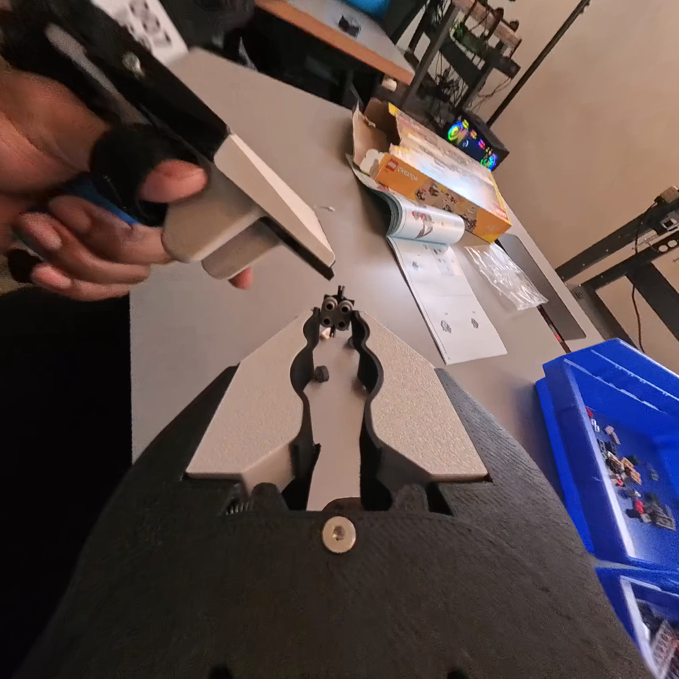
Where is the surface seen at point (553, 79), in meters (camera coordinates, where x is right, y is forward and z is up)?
(1.709, 2.278, 2.080)

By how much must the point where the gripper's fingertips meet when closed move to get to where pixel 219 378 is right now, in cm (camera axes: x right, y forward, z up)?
(-3.6, -6.3, -2.7)

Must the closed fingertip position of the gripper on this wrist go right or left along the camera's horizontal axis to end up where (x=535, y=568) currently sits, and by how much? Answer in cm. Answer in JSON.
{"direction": "right", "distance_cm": 3.6}

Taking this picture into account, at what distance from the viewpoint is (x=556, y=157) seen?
7.575 feet

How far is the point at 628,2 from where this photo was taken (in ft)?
6.23

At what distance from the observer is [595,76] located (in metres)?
2.07

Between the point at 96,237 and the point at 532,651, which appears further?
the point at 96,237

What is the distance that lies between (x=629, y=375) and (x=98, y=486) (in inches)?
20.47

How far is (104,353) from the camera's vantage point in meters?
0.19

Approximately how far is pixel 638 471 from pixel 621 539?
0.23 meters

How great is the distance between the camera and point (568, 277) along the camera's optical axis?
1.50m

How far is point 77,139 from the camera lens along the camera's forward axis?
11.5 cm

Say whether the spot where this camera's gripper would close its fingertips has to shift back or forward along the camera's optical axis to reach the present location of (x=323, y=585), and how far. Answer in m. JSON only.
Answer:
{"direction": "back", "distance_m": 0.108}

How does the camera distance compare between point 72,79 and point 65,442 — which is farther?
point 65,442

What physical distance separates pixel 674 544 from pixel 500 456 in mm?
514

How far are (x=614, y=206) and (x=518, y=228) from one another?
2216 millimetres

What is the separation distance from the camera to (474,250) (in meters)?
0.49

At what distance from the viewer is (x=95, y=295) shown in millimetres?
159

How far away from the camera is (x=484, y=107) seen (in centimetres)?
256.7

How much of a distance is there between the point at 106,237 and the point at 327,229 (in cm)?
24.9

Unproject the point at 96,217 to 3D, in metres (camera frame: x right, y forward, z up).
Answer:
(-0.115, 0.135, 0.058)

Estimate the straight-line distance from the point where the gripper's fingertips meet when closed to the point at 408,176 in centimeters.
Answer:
39.9

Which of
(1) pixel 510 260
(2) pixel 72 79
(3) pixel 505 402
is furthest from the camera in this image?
(1) pixel 510 260

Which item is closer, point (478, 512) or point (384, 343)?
point (478, 512)

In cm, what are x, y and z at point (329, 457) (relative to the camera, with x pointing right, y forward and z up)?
(-0.8, 21.9, -9.1)

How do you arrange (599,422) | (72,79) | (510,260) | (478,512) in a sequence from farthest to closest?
(510,260)
(599,422)
(72,79)
(478,512)

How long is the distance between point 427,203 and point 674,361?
228.5 centimetres
